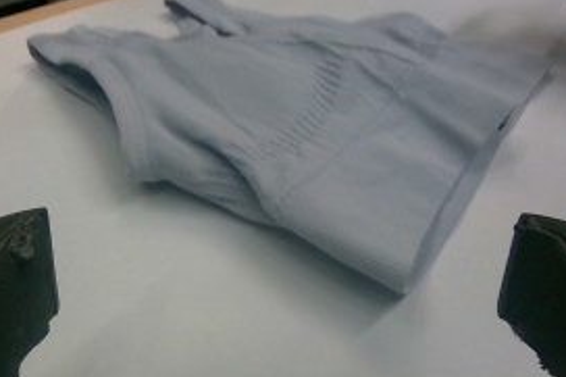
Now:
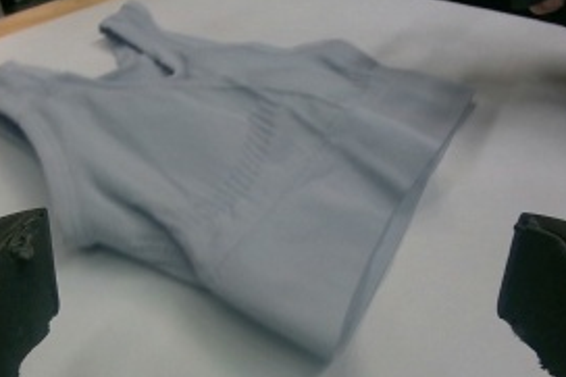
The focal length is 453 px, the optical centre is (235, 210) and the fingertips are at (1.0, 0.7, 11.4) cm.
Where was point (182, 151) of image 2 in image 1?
[247, 97]
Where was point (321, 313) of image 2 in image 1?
[391, 248]
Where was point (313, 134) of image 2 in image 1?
[381, 87]
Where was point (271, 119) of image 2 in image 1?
[338, 72]
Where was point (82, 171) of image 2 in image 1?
[150, 110]
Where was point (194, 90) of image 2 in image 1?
[260, 44]
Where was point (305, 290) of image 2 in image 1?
[374, 226]
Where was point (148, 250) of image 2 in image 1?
[213, 185]
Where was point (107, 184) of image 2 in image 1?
[174, 121]
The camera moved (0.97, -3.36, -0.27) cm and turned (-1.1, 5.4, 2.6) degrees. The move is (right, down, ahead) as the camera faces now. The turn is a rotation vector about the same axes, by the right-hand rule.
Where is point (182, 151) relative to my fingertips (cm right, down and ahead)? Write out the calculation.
In image 1: (247, 97)
Lens distortion: small
Without the rotation = (247, 97) rotated by (1.1, -5.4, -2.6) degrees = (199, 88)
Parallax in y = 88 - 151 = -63 px
Pixels from centre = 88 - 210 = -122 px
Depth = (focal length * move down - pixels from centre * move ahead) / parallax = (453 * (-3.36) - (-122) * (-0.27)) / (-63) = (-1522.08 - 32.94) / (-63) = -1555.02 / (-63) = 24.7 cm
Right of the camera = (x - centre x) * depth / focal length = (182 - 235) * 24.7 / 453 = -2.9 cm
Down from the camera = (y - centre y) * depth / focal length = (151 - 210) * 24.7 / 453 = -3.2 cm
From the fingertips = (right, down, depth) - fingertips = (-2.9, -3.2, 24.7) - (1.0, 0.7, 11.4) = (-3.9, -3.9, 13.3) cm
Would the fingertips close on that exact spot? no
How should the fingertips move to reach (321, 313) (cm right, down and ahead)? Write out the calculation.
In image 1: (391, 248)
Lens distortion: small
Without the rotation = (391, 248) rotated by (1.1, -5.4, -2.6) degrees = (346, 232)
Parallax in y = 232 - 313 = -81 px
Pixels from centre = 232 - 210 = 22 px
Depth = (focal length * move down - pixels from centre * move ahead) / parallax = (453 * (-3.36) - 22 * (-0.27)) / (-81) = (-1522.08 - (-5.94)) / (-81) = -1516.14 / (-81) = 18.7 cm
Right of the camera = (x - centre x) * depth / focal length = (321 - 235) * 18.7 / 453 = 3.6 cm
Down from the camera = (y - centre y) * depth / focal length = (313 - 210) * 18.7 / 453 = 4.3 cm
From the fingertips = (right, down, depth) - fingertips = (3.6, 4.3, 18.7) - (1.0, 0.7, 11.4) = (2.6, 3.6, 7.3) cm
Would the fingertips close on that exact spot? no
